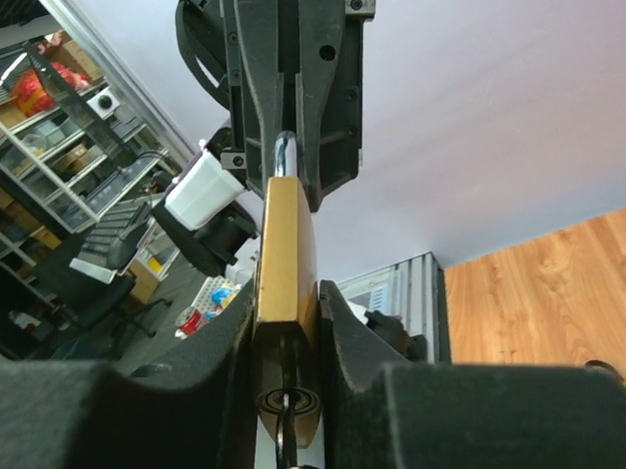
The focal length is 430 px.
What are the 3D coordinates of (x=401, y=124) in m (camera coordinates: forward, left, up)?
(0.714, -0.148, 0.184)

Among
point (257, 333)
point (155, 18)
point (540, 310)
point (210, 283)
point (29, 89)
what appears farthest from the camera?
point (29, 89)

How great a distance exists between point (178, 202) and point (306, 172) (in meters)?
0.373

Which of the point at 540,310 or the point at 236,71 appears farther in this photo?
the point at 540,310

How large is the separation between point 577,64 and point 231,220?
1.763 feet

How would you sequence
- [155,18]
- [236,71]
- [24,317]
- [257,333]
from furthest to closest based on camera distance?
1. [24,317]
2. [155,18]
3. [236,71]
4. [257,333]

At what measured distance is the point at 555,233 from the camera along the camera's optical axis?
0.708m

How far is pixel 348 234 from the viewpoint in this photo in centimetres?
87.6

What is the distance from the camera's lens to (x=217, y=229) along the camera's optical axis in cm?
56.6

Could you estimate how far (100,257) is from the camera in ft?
2.603

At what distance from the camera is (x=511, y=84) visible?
2.104 feet

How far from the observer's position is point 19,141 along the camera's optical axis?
376.9 cm

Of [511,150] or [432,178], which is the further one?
[432,178]

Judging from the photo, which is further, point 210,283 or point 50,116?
point 50,116

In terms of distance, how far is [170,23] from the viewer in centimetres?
68.6

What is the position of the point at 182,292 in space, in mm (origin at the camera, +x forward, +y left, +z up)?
(3743, 1139, -508)

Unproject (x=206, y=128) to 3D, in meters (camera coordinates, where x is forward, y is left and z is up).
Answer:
(0.784, 0.195, 0.195)

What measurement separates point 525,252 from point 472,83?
0.291 metres

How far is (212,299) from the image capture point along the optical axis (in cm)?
116.2

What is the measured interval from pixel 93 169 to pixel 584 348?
4.577m

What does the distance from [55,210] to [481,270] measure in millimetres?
4431

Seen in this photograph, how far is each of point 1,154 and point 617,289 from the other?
4764 millimetres

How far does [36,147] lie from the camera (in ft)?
12.792
